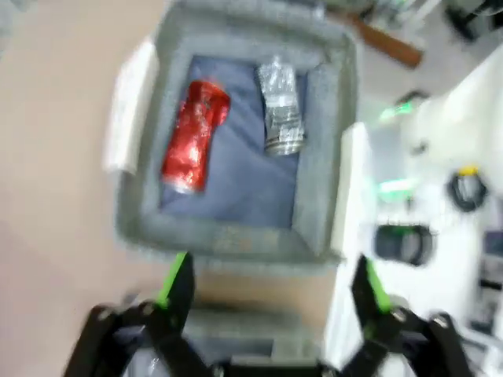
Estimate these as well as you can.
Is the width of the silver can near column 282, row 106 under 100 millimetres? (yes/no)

Yes

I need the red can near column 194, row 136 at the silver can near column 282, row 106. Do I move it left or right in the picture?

Right

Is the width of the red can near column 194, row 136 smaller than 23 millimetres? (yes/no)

No

